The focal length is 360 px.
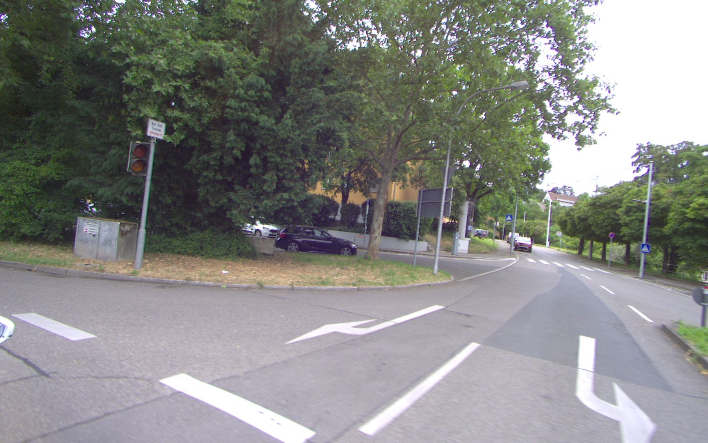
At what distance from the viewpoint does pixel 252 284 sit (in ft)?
29.7

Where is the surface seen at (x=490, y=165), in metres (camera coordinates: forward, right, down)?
(15.88, 5.91, -2.78)

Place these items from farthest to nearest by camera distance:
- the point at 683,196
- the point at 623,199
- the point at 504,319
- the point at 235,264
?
the point at 623,199 → the point at 683,196 → the point at 235,264 → the point at 504,319

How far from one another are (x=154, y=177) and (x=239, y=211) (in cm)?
270

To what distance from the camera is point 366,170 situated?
1121 inches

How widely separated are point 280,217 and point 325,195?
24.8m

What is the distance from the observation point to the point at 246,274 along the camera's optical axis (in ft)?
32.8

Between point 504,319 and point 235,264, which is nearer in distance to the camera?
point 504,319

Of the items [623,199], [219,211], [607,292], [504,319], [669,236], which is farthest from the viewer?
[623,199]

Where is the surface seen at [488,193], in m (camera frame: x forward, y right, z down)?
(37.06, 13.50, -3.75)

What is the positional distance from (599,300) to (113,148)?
15.8 meters

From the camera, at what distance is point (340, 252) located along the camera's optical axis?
60.5 ft

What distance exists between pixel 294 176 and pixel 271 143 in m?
1.22

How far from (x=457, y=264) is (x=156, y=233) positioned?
15.1m

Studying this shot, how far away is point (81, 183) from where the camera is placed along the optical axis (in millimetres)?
9689

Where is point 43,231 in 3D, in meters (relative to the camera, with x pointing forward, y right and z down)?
(11.56, -9.92, 0.00)

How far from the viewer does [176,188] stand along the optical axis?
37.1 ft

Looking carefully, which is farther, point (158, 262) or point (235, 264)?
point (235, 264)

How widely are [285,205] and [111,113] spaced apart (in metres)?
5.62

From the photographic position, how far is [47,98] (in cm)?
1141

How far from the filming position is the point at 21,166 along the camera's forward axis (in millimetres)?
10290

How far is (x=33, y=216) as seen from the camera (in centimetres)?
1061

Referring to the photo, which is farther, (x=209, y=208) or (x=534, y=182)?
(x=534, y=182)
